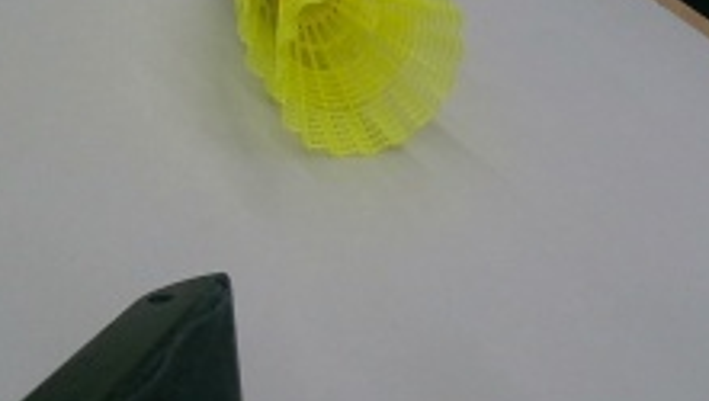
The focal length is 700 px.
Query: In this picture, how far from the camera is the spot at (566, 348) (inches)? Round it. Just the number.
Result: 8
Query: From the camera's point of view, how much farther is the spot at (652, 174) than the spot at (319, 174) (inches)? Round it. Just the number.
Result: 2
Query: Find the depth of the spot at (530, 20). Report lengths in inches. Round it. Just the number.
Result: 14
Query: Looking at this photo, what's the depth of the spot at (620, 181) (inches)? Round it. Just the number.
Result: 11
